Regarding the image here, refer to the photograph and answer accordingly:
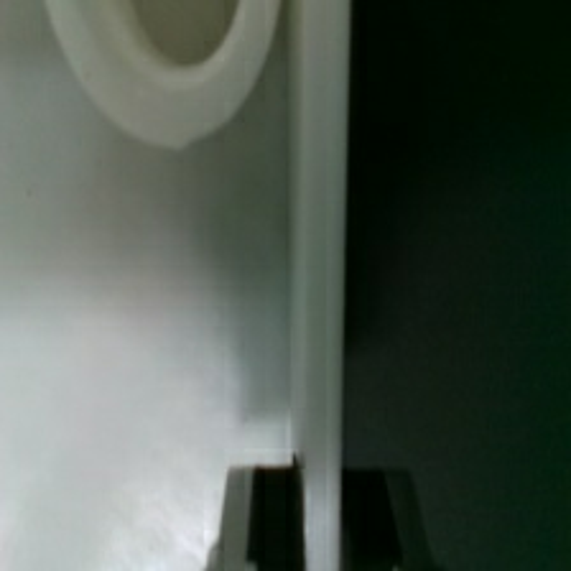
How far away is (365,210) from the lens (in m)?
0.098

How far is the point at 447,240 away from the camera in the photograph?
0.102m

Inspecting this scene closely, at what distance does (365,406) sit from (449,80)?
5.0 centimetres

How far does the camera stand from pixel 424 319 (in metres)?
0.105

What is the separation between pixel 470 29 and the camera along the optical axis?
0.094 metres

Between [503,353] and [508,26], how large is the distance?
0.047m

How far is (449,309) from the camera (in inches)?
4.15

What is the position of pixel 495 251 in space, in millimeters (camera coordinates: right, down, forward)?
(53, -4, 104)

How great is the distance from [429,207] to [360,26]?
0.030 m

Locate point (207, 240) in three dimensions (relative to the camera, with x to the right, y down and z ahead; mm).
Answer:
(-22, -6, 106)

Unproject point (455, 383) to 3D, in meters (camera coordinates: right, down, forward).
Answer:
(0.045, 0.016, 0.109)

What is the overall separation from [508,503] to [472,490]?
0.012 meters

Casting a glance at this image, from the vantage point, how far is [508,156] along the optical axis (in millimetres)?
100

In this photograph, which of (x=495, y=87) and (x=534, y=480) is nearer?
(x=495, y=87)

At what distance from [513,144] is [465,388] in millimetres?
38

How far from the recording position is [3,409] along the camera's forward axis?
110mm

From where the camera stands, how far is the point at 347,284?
0.331ft

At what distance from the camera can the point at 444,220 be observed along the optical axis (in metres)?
0.101

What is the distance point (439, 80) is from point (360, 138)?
2.0cm
